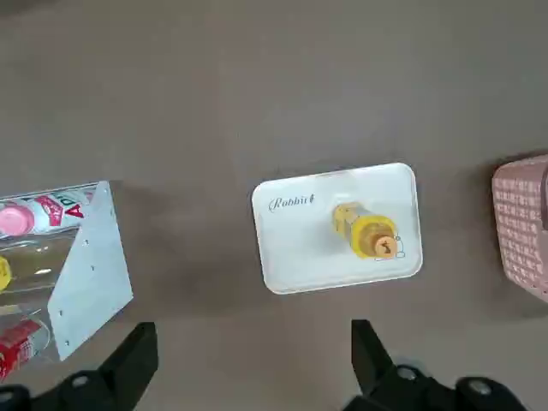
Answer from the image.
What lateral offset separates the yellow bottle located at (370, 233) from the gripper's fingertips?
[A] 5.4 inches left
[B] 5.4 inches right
[B] 5.4 inches right
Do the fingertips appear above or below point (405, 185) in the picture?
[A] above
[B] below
[B] below
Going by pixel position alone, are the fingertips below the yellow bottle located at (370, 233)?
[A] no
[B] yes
[B] yes
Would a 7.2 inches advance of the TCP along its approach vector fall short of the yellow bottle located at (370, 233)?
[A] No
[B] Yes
[B] Yes
